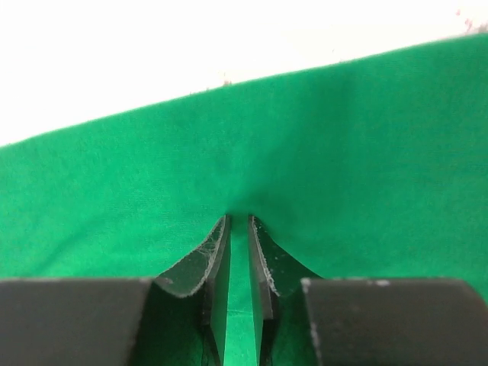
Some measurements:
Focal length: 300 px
the green cloth seen at (x=358, y=158) L/R of the fingertips	right
sensor-to-green cloth seen at (x=358, y=158) distance (mm)	130
